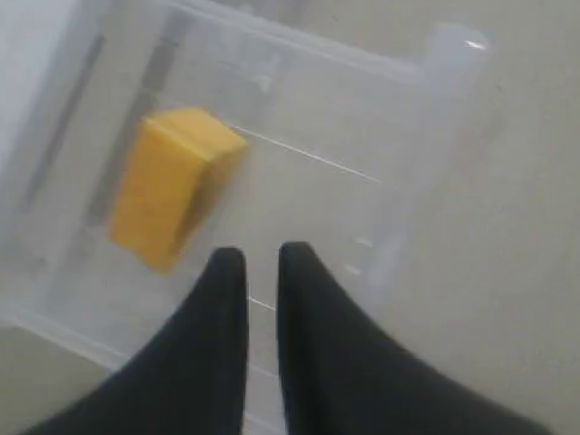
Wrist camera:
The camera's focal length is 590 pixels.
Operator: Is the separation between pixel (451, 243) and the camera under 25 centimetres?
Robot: no
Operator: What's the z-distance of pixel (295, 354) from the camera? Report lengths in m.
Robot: Roughly 0.08 metres from the viewpoint.
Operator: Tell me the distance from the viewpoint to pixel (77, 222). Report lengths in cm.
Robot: Looks like 29 centimetres.
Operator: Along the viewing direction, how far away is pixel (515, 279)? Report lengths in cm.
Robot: Close to 38 centimetres.
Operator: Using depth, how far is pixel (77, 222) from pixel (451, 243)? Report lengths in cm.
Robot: I'd say 23 centimetres.
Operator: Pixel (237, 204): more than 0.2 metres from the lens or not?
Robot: yes
